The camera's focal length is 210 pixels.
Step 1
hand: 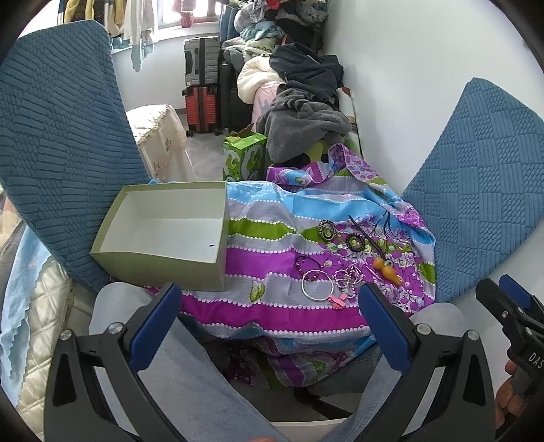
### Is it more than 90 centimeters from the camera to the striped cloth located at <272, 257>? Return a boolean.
false

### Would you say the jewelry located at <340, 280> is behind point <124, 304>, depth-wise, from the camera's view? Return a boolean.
true

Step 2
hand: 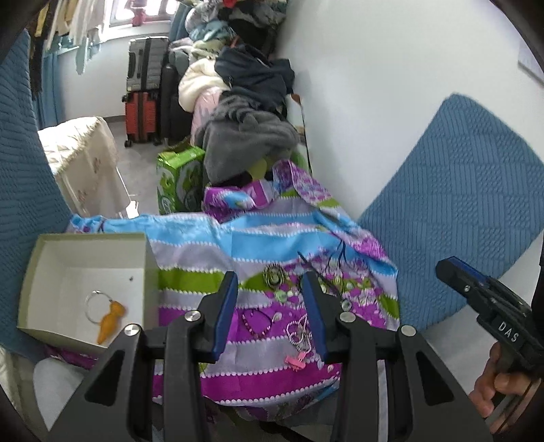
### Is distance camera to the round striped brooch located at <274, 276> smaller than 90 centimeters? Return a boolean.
true

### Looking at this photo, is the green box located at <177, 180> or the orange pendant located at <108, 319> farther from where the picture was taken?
the green box

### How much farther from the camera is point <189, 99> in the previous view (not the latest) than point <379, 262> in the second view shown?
85.1 centimeters

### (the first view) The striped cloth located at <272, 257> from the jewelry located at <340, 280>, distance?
approximately 14.8 centimeters

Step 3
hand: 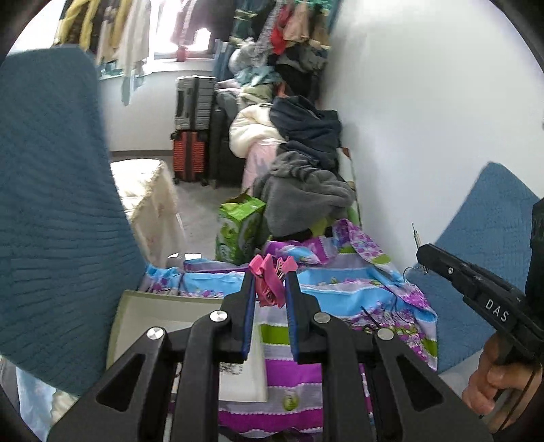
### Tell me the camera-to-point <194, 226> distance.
approximately 123.3 centimeters

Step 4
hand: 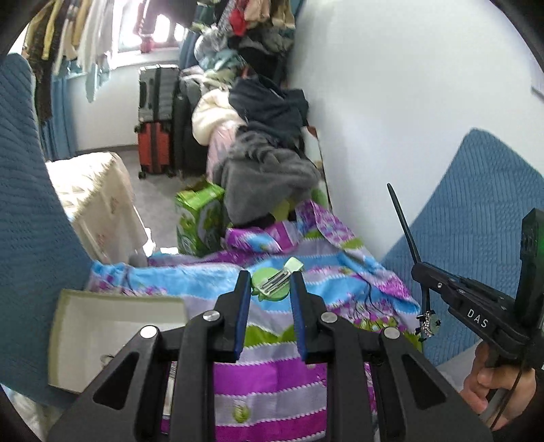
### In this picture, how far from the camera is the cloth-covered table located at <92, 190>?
approximately 40.8 centimeters

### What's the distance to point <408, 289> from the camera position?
approximately 43.7 centimeters

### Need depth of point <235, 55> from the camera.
approximately 98.6 centimeters

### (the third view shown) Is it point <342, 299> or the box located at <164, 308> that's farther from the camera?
point <342, 299>

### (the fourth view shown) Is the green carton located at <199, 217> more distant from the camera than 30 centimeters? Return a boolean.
true

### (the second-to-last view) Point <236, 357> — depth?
approximately 6.7 centimeters

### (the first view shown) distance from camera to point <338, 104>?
approximately 89.1 centimeters

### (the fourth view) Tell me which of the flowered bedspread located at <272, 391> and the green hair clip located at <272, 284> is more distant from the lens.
the flowered bedspread

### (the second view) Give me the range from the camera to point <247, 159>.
approximately 65.5 centimeters

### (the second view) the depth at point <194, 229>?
approximately 42.5 centimeters

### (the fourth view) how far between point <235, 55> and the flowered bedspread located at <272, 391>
approximately 153.2 centimeters

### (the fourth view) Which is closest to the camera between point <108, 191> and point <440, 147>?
point <440, 147>

